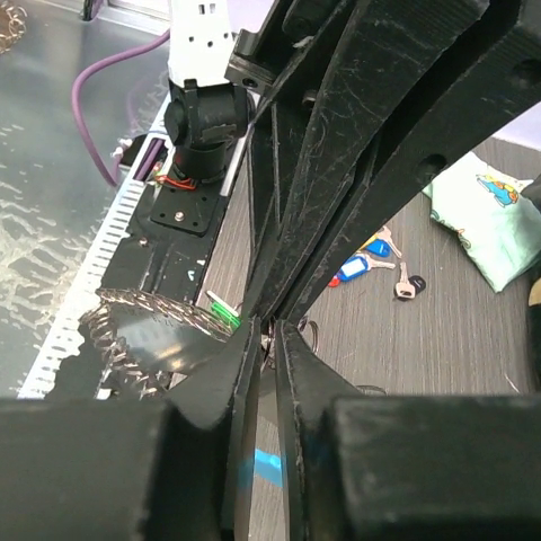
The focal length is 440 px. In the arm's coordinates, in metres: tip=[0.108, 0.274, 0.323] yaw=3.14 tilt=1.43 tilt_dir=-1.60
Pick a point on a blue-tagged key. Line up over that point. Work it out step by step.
Blue-tagged key: at (378, 247)
Where the gripper would land: (199, 468)
Gap right in the picture ≈ 0.205 m
Gap up in the picture ≈ 0.267 m
Picture right, in the arm's axes = (cos(yaw), sin(yaw)) = (cos(3.14), sin(3.14)) = (-1.000, 0.002)
Picture up, in the arm's axes = (-sin(yaw), cos(yaw)) = (-0.002, -1.000)
Move = gap right · picture right + gap up · picture up = 0.205 · (-1.000, 0.002) + 0.267 · (-0.002, -1.000) = (-0.206, -0.267) m
Goal = tip + move = (0.108, 0.274) + (-0.206, -0.267) = (-0.098, 0.007) m
Length of the move = √((-0.206)² + (-0.267)²) = 0.337 m
Already lined up (within 0.02 m)? 0.337 ≥ 0.02, so no
